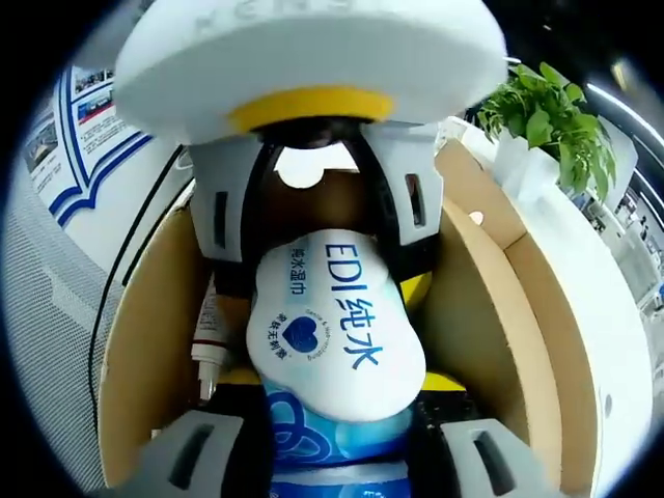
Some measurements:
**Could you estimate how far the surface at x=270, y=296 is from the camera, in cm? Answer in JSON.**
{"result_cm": 9.7}

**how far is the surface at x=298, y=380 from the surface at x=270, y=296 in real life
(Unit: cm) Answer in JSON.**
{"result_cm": 4.1}

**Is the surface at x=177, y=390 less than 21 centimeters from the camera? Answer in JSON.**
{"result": true}

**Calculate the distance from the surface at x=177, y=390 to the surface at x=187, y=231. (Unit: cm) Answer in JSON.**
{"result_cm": 9.7}

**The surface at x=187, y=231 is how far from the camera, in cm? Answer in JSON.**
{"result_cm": 11.0}

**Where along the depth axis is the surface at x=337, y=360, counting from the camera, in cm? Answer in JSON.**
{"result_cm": 7.6}

